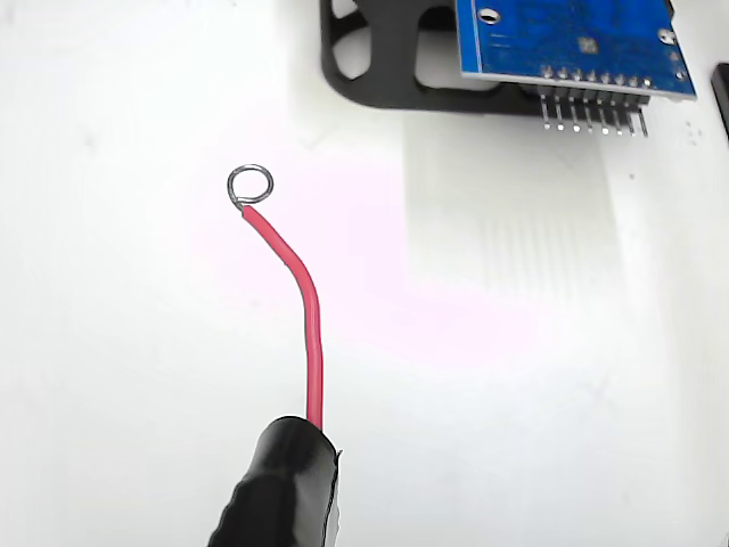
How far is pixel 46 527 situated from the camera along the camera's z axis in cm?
25.2

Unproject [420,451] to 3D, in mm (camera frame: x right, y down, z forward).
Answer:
(12, 62, 273)

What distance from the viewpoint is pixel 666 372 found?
0.948 ft

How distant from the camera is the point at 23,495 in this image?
0.847ft

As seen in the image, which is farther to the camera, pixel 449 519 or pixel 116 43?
pixel 116 43

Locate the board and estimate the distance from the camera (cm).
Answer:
(568, 35), 27.0 cm

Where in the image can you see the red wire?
[312, 310]

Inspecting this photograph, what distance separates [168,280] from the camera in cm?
30.6

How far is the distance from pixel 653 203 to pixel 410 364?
0.435 feet

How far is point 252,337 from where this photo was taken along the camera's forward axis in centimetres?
29.4

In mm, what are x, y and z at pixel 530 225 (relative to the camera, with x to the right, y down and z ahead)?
(60, -21, 322)

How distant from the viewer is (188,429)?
27.6 centimetres

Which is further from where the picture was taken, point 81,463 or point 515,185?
point 515,185

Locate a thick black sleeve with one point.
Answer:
(284, 483)

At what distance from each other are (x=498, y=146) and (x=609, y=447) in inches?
5.61

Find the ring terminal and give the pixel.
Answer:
[250,185]

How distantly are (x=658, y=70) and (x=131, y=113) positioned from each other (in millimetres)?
239

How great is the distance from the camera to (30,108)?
13.99 inches

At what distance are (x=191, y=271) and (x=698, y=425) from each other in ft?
0.69

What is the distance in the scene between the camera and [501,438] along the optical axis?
0.28 meters
